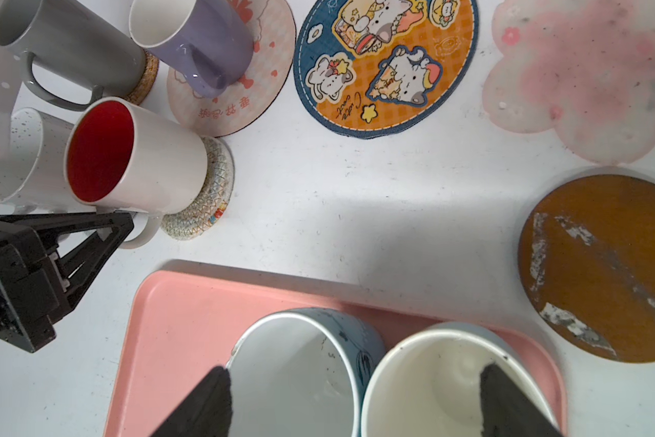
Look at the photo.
Which do the jaws come closer to, the brown disc seen at <621, 261> or the pink flower coaster seen at <608, 54>? -> the brown disc
